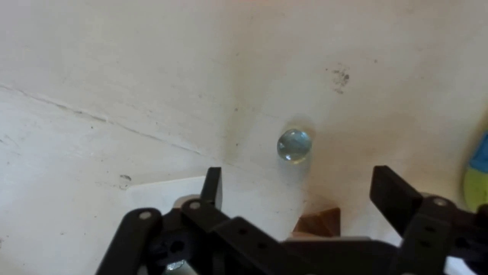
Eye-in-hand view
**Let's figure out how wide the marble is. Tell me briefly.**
It's about 0.020 m across.

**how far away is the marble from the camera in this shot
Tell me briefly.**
I'd estimate 0.162 m.

